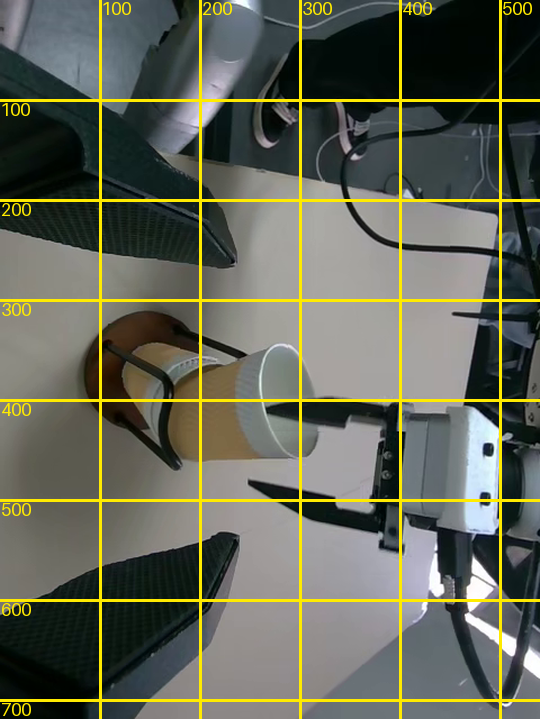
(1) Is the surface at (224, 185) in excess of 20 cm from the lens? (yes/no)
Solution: Yes.
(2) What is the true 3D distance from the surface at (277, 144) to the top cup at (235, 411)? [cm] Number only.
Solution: 120.5
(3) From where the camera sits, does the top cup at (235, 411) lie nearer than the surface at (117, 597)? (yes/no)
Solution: No.
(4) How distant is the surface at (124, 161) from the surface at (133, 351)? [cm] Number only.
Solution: 31.0
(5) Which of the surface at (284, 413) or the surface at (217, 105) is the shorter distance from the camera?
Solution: surface at (284, 413)
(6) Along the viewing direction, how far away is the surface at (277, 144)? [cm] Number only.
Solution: 127.1
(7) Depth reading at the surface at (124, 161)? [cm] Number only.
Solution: 6.2
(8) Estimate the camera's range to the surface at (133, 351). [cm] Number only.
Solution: 35.8
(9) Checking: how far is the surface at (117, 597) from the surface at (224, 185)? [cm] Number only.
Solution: 36.4
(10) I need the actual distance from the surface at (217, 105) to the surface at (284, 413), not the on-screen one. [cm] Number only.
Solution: 39.6
